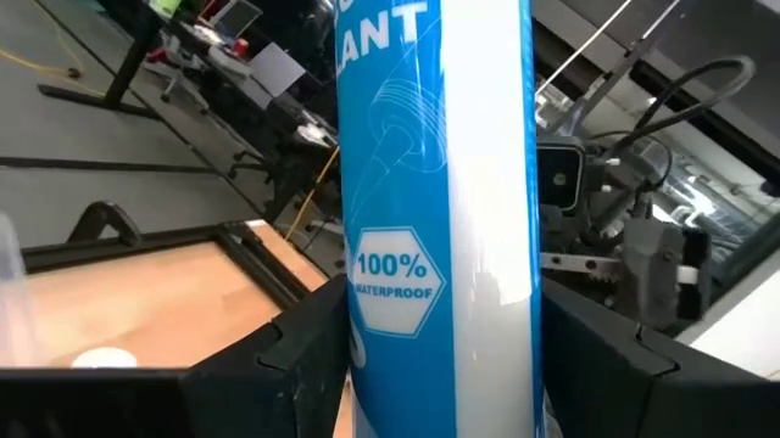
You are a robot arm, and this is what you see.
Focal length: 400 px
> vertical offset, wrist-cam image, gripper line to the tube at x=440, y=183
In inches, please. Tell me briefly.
Approximately 1.4 in up.
